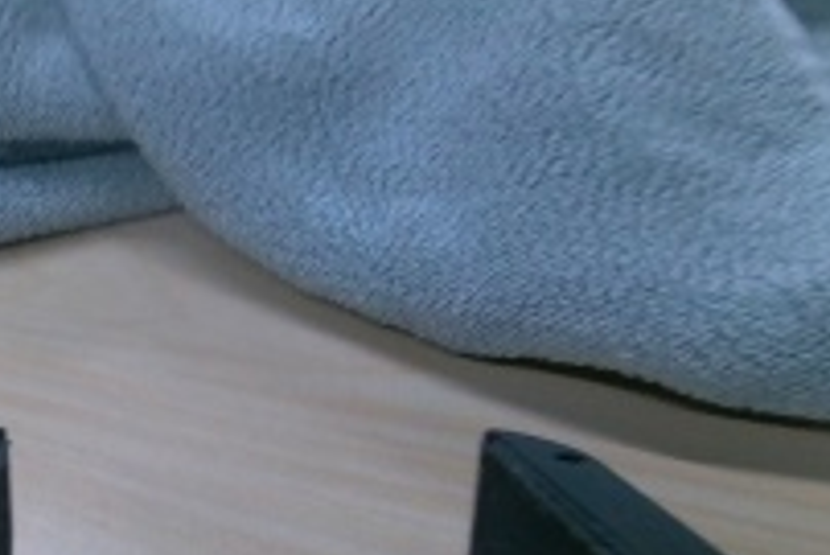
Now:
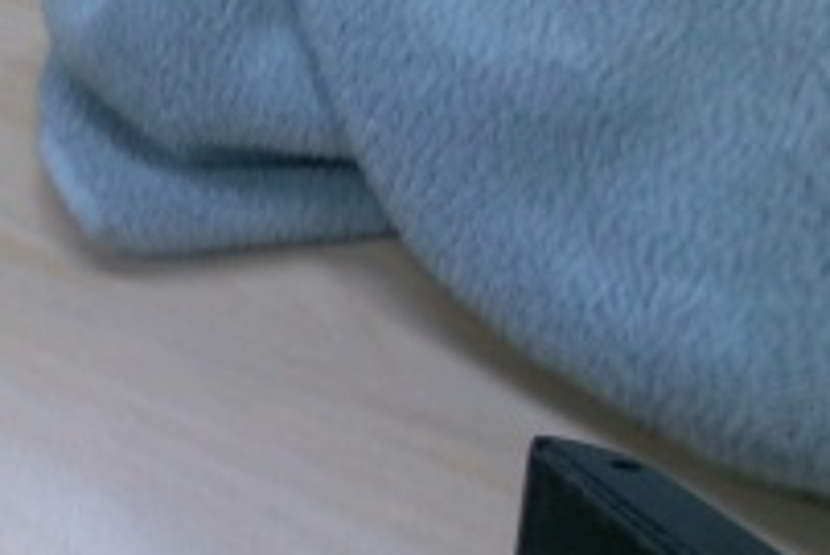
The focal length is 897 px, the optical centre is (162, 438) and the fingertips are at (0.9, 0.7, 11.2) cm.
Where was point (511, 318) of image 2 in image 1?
[274, 251]
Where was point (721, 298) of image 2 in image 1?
[440, 206]
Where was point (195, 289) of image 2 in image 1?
[4, 274]
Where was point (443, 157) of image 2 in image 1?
[199, 120]
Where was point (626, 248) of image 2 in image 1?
[365, 181]
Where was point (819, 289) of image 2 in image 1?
[508, 185]
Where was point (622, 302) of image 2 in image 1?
[364, 223]
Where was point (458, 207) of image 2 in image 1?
[217, 162]
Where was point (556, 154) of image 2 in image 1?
[297, 109]
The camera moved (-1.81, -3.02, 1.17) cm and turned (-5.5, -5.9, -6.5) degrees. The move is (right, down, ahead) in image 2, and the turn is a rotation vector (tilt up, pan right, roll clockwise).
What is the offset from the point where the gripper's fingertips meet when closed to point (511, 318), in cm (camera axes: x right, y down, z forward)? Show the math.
Match in image 1: (274, 251)
Lens distortion: small
With the camera's turn undone = (274, 251) rotated by (5.5, 5.9, 6.5) degrees = (400, 174)
Shift in y = 174 - 318 = -144 px
Pixels from centre = 174 - 438 = -264 px
Depth = (focal length * move down - pixels from centre * move ahead) / shift = (897 * (-3.02) - (-264) * 1.17) / (-144) = (-2708.94 - (-308.88)) / (-144) = -2400.06 / (-144) = 16.7 cm
Right of the camera = (x - centre x) * depth / focal length = (511 - 162) * 16.7 / 897 = 6.5 cm
Down from the camera = (y - centre y) * depth / focal length = (318 - 438) * 16.7 / 897 = -2.2 cm
From the fingertips = (right, down, depth) - fingertips = (6.5, -2.2, 16.7) - (0.9, 0.7, 11.2) = (5.6, -2.9, 5.5) cm
Between the fingers? no
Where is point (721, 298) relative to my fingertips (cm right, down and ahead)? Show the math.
Match in image 1: (440, 206)
Lens distortion: small
With the camera's turn undone = (440, 206) rotated by (5.5, 5.9, 6.5) degrees = (587, 141)
Shift in y = 141 - 298 = -157 px
Pixels from centre = 141 - 438 = -297 px
Depth = (focal length * move down - pixels from centre * move ahead) / shift = (897 * (-3.02) - (-297) * 1.17) / (-157) = (-2708.94 - (-347.49)) / (-157) = -2361.45 / (-157) = 15.0 cm
Right of the camera = (x - centre x) * depth / focal length = (721 - 162) * 15.0 / 897 = 9.3 cm
Down from the camera = (y - centre y) * depth / focal length = (298 - 438) * 15.0 / 897 = -2.3 cm
From the fingertips = (right, down, depth) - fingertips = (9.3, -2.3, 15.0) - (0.9, 0.7, 11.2) = (8.4, -3.0, 3.8) cm
Between the fingers? no
